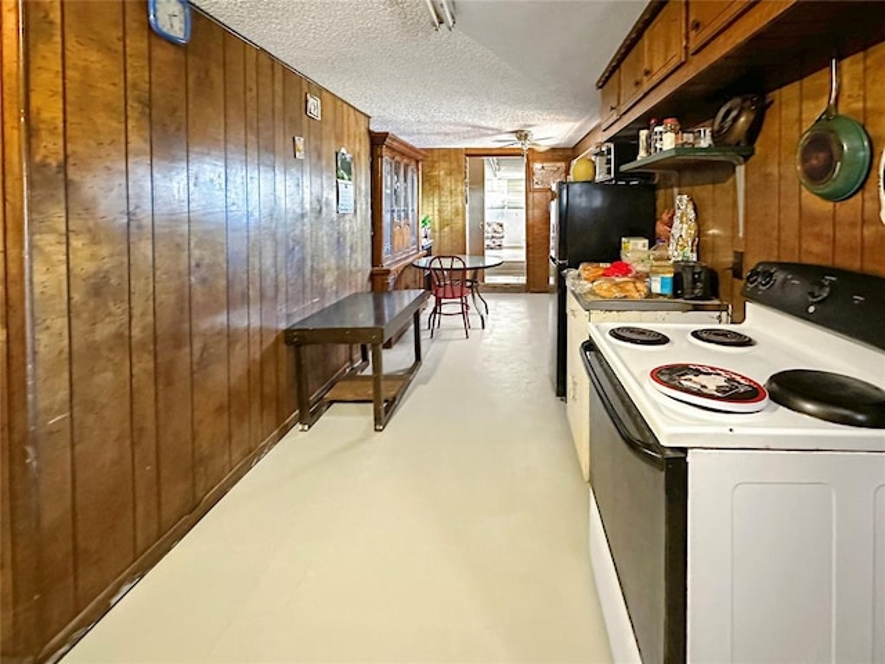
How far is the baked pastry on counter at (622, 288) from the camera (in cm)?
295.1
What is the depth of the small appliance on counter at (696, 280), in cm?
278.9
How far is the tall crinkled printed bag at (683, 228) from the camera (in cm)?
308.8
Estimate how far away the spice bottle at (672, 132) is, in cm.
273.1
